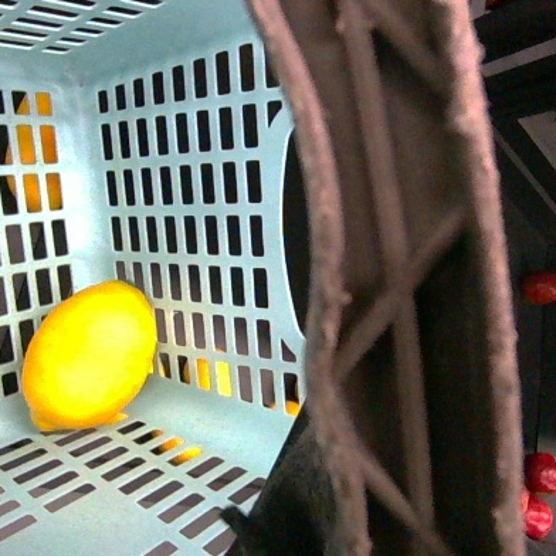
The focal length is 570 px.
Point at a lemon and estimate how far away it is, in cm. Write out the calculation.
Pixel: (88, 355)
Edge pixels: (81, 290), (96, 425)
Size in pixels = sqrt((96 - 81)^2 + (425 - 290)^2) = 136 px
Actual size ≈ 7.5 cm
Depth = focal length * actual size / size in pixels = 570 * 7.5 / 136 = 31.4 cm
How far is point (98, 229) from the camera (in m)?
0.343
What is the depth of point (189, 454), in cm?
29.5
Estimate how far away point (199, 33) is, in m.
0.276
